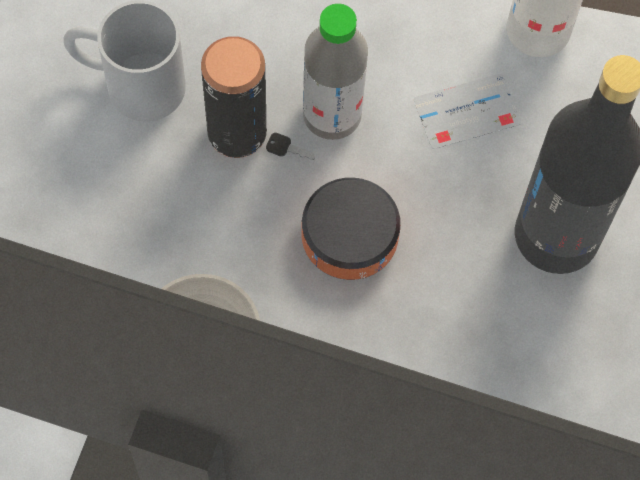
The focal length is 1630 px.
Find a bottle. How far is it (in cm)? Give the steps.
Position in the image: (334, 74)
Endpoints: (304, 70), (365, 72)
Apparent size = sqrt((365 - 304)^2 + (72 - 70)^2) = 61 px
True size ≈ 5.1 cm
Distance = focal length * true size / apparent size = 1630 * 5.1 / 61 = 136.3 cm
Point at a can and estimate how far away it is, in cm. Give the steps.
Position in the image: (235, 96)
Endpoints: (204, 97), (265, 96)
Apparent size = sqrt((265 - 204)^2 + (97 - 96)^2) = 61 px
True size ≈ 5.1 cm
Distance = focal length * true size / apparent size = 1630 * 5.1 / 61 = 136.3 cm
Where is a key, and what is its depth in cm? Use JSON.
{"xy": [285, 147], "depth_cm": 145.7}
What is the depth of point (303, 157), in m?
1.456
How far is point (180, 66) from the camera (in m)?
1.425
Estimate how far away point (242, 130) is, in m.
1.401
